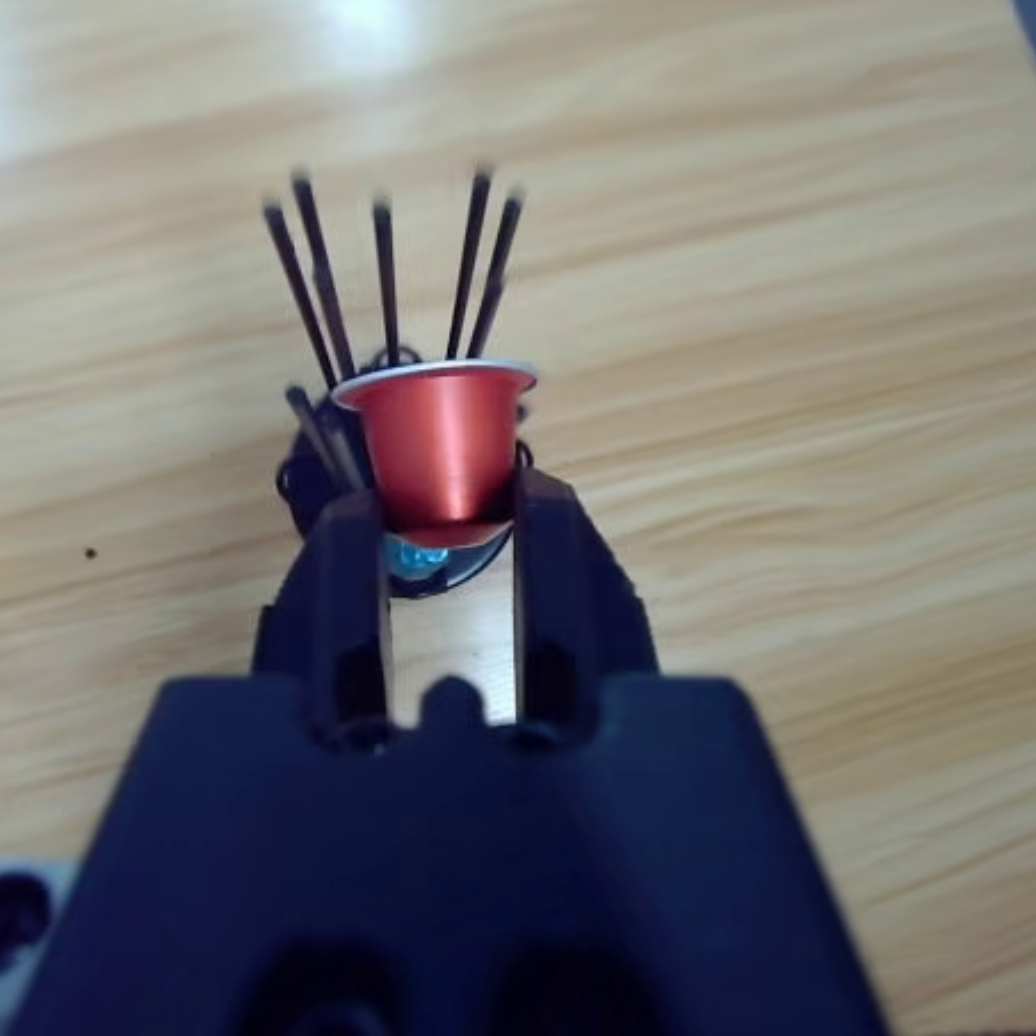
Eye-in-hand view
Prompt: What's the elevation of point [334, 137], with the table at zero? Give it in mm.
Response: 0 mm

